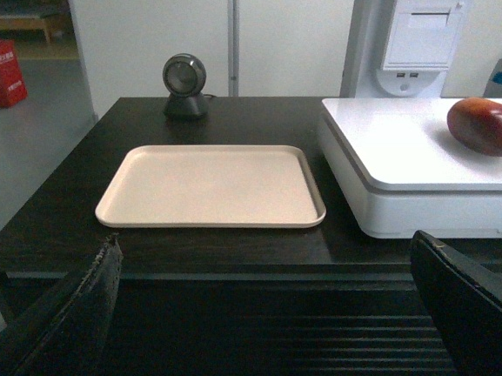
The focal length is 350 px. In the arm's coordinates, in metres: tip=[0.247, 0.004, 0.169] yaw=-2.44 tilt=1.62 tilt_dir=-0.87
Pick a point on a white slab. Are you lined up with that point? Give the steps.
White slab: pixel (242, 186)
Where the gripper would land if lowered vertically: below the picture
Error right in the picture ≈ 0.011 m
Error up in the picture ≈ 0.376 m
Picture right, in the arm's axes = (cos(yaw), sin(yaw)) = (cos(-2.44), sin(-2.44)) = (-0.764, -0.645)
Picture up, in the arm's axes = (-sin(yaw), cos(yaw)) = (0.645, -0.764)
Move = error right × picture right + error up × picture up = 0.011 × (-0.764, -0.645) + 0.376 × (0.645, -0.764) = (0.234, -0.294) m
Target = tip + move = (0.247, 0.004) + (0.234, -0.294) = (0.481, -0.290) m
Length of the move = √(0.234² + (-0.294)²) = 0.376 m
Lined up (within 0.02 m)? 0.376 ≥ 0.02, so no
